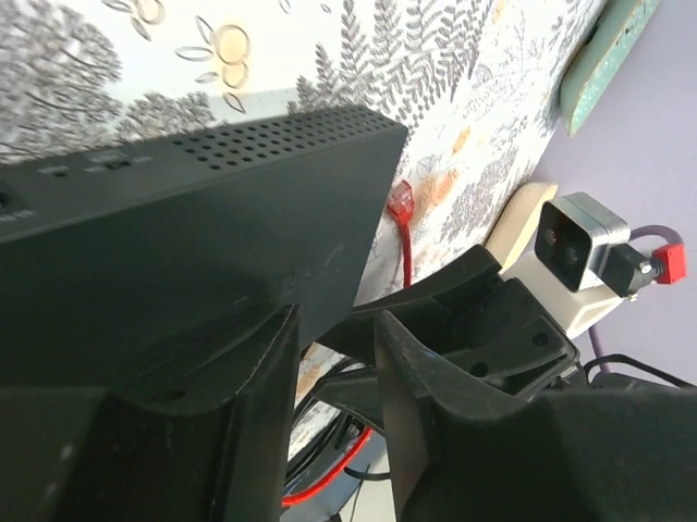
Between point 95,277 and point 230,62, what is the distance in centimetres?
6.7

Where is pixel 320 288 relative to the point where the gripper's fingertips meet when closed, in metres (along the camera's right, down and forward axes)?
(-0.006, -0.008, 0.024)

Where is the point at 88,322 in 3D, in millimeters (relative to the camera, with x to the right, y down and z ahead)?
(-53, 12, 90)

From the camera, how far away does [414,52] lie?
0.605 ft

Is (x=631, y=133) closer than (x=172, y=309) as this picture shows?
No

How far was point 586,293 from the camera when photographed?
0.745 feet

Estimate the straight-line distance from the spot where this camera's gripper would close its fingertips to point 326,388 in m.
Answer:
0.070

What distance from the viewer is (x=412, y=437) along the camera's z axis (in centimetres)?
6.1

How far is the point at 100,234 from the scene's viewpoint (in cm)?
8.1

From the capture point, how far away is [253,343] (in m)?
0.106

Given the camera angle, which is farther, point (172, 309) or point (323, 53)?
point (323, 53)

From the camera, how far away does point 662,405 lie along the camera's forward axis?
0.033 meters

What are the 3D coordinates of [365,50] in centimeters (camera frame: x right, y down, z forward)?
(0.9, -7.9, 15.6)

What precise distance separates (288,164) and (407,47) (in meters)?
0.099

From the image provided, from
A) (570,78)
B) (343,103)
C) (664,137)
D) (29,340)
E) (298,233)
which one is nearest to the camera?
(29,340)

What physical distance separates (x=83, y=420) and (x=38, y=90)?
0.260 feet

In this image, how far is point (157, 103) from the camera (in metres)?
0.104

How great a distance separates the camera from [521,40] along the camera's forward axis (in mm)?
281

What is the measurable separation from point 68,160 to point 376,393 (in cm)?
16.5

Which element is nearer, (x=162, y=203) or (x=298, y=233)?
(x=162, y=203)

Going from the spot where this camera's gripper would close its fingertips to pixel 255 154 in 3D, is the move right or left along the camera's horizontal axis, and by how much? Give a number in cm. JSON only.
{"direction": "left", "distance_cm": 2.1}

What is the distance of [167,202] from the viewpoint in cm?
9.0

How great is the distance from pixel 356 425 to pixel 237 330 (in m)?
0.390

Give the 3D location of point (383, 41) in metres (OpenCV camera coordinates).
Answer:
(0.017, -0.086, 0.163)

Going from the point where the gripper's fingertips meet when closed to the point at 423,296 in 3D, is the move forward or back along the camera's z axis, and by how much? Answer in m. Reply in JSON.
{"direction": "forward", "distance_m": 0.100}

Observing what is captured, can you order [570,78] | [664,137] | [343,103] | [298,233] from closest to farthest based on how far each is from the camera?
[298,233] → [343,103] → [570,78] → [664,137]

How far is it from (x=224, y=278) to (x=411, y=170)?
0.159 m
